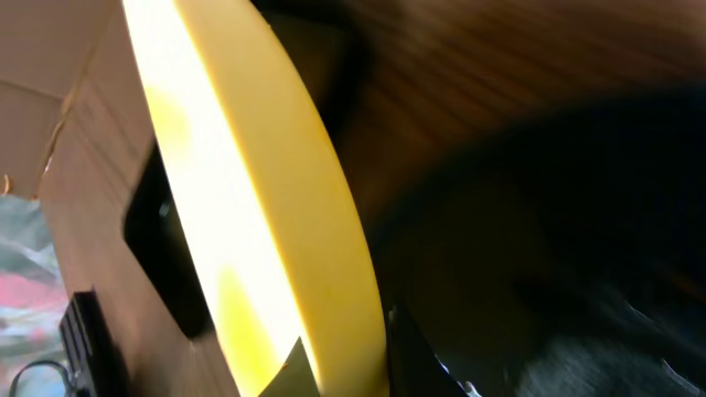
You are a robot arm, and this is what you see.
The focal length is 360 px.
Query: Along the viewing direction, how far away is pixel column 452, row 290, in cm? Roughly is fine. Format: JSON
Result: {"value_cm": 20}
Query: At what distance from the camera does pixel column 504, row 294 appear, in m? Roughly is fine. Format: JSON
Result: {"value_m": 0.18}
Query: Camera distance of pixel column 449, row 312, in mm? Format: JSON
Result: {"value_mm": 198}
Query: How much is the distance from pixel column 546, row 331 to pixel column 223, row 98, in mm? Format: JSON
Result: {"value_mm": 178}
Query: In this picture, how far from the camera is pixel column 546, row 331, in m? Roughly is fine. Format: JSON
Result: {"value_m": 0.17}
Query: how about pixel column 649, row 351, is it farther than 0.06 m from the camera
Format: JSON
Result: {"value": true}
